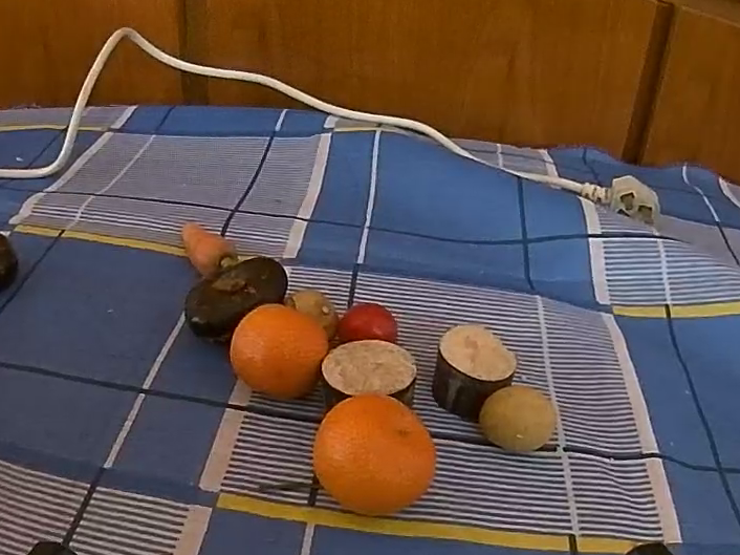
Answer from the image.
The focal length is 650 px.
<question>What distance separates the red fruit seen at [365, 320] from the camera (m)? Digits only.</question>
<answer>0.271</answer>
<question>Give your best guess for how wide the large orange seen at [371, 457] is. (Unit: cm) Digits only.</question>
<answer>4.0</answer>
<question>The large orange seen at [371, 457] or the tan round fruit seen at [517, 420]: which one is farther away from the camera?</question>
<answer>tan round fruit</answer>
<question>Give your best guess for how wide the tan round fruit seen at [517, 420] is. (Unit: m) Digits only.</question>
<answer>0.031</answer>
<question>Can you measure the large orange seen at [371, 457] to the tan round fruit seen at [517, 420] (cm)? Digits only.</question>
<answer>6.8</answer>
